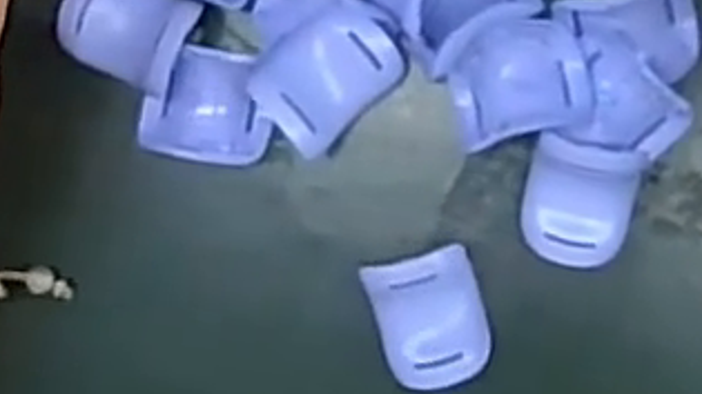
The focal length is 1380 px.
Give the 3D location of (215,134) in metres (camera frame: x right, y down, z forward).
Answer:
(-0.038, -0.018, 0.388)

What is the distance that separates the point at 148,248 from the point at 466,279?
0.307 feet

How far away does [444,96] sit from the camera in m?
0.39

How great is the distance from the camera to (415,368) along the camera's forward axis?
0.38 m

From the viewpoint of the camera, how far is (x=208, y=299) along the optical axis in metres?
0.40

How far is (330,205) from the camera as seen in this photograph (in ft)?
1.29

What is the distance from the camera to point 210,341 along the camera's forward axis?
0.40 metres

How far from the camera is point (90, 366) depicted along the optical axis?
401mm

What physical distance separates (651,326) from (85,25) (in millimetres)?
178

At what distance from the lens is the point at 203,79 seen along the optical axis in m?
0.38

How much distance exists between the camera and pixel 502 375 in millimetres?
392

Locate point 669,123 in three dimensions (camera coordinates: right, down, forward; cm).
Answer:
(8.7, -2.0, 37.2)

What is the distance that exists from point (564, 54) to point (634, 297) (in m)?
0.07

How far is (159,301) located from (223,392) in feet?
0.11

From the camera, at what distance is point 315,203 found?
394 mm

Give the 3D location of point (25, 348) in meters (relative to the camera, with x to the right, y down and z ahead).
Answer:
(-0.094, 0.044, 0.400)

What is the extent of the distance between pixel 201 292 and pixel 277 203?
3.4cm

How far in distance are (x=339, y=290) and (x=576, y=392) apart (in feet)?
0.24
